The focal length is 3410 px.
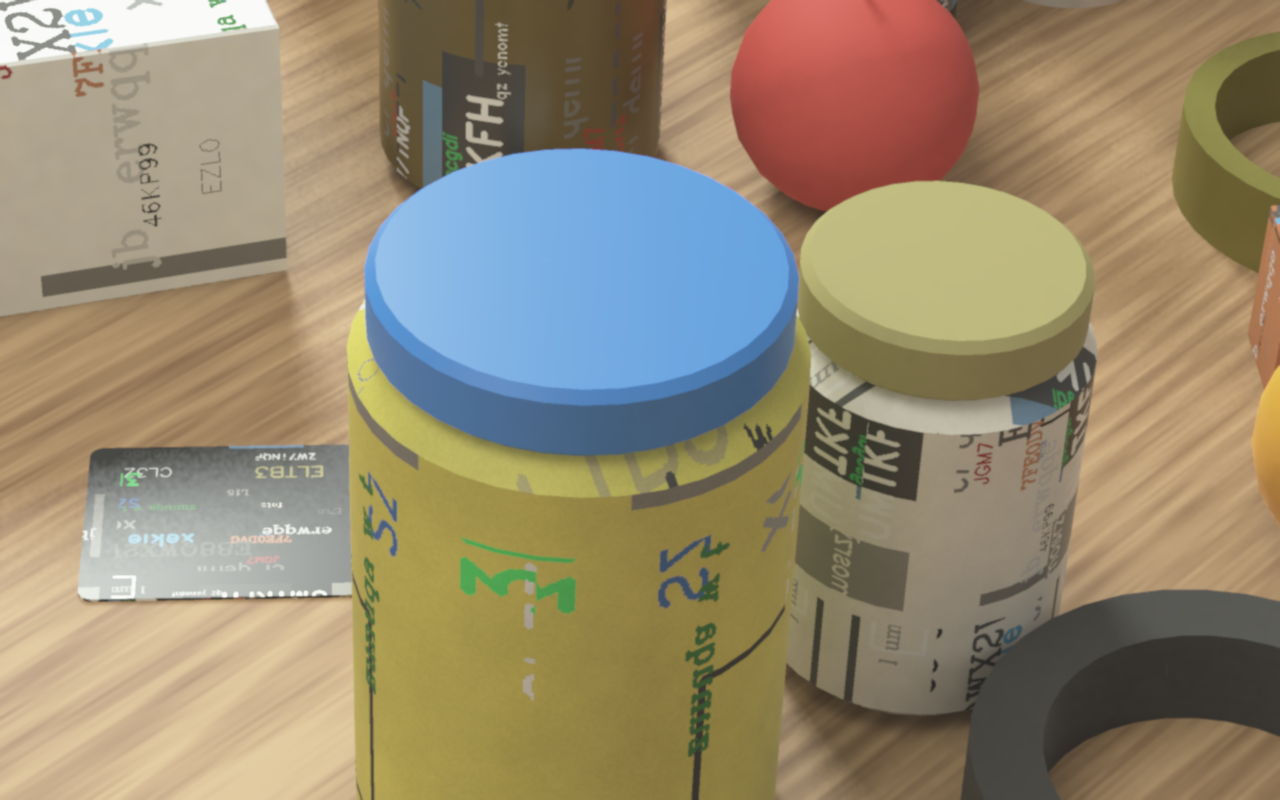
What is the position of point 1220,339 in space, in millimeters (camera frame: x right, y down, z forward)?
(145, -15, 851)

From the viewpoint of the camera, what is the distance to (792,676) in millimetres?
747

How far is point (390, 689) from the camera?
65.6 centimetres

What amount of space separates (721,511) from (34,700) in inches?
7.43

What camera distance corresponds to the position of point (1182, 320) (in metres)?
0.857

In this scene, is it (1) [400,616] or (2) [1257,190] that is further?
(2) [1257,190]

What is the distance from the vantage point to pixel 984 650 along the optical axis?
72.2 centimetres

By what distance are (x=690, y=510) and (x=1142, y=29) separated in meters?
0.398

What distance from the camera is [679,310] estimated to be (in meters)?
0.617

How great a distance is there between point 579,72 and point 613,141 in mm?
26

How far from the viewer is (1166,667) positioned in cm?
73.0

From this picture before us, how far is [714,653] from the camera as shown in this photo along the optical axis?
25.21 inches

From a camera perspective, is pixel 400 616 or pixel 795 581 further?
pixel 795 581

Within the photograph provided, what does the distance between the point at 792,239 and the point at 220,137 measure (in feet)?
0.497

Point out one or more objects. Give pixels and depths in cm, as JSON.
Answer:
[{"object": "card", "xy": [217, 523], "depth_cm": 77.9}]

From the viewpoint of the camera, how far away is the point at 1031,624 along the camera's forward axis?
2.386 ft

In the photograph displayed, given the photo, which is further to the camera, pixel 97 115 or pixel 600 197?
pixel 97 115

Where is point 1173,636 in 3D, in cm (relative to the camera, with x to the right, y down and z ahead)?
(11.3, 5.0, 72.5)
